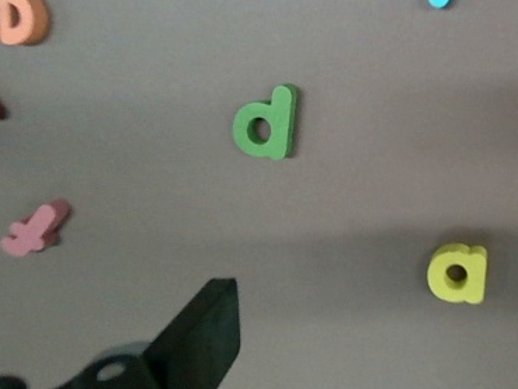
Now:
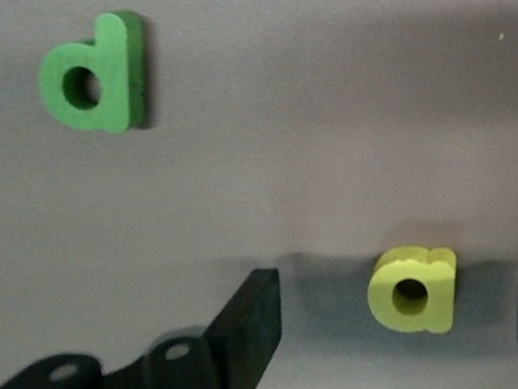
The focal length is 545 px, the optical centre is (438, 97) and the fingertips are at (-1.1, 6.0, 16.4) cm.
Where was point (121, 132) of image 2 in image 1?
[280, 159]
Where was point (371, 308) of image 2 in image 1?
[429, 283]
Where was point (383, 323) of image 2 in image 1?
[436, 294]
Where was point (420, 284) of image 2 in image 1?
[463, 268]
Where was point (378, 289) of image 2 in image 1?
[434, 271]
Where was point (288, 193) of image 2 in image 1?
[379, 202]
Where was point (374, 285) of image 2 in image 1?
[432, 267]
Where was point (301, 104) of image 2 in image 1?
[392, 146]
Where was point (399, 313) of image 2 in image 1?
[447, 288]
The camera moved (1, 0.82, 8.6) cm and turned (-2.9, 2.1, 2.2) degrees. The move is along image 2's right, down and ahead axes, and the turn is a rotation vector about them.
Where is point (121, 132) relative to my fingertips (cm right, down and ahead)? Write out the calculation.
Match in image 1: (280, 159)
Lens distortion: small
Corrected for the turn = (280, 159) rotated by (2.9, -2.1, -2.2) degrees = (261, 138)
Shift in x = 261 - 121 = 140 px
Pixels from centre = 261 - 438 = -177 px
Depth = (focal length * move right - pixels from centre * move ahead) / shift = (545 * 1 - (-177) * 8.6) / 140 = (545 - (-1522.2)) / 140 = 2067.2 / 140 = 14.8 cm
Right of the camera ≈ -8.8 cm
Down from the camera ≈ 1.0 cm
Offset = (right, down, depth) - fingertips = (-8.8, 1.0, 14.8) - (-1.1, 6.0, 16.4) = (-7.7, -5.0, -1.6) cm
Is that point where the fingertips would close? no
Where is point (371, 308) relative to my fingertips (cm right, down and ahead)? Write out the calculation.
Match in image 1: (429, 283)
Lens distortion: small
Corrected for the turn = (429, 283) rotated by (2.9, -2.1, -2.2) degrees = (416, 253)
Shift in y = 253 - 308 = -55 px
Pixels from centre = 253 - 97 = 156 px
Depth = (focal length * move down - pixels from centre * move ahead) / shift = (545 * 0.82 - 156 * 8.6) / (-55) = (446.9 - 1341.6) / (-55) = -894.7 / (-55) = 16.3 cm
Right of the camera = (x - centre x) * depth / focal length = (371 - 438) * 16.3 / 545 = -2.0 cm
Down from the camera = (y - centre y) * depth / focal length = (308 - 97) * 16.3 / 545 = 6.3 cm
Offset = (right, down, depth) - fingertips = (-2.0, 6.3, 16.3) - (-1.1, 6.0, 16.4) = (-0.9, 0.3, -0.1) cm
Is that point where the fingertips would close? yes
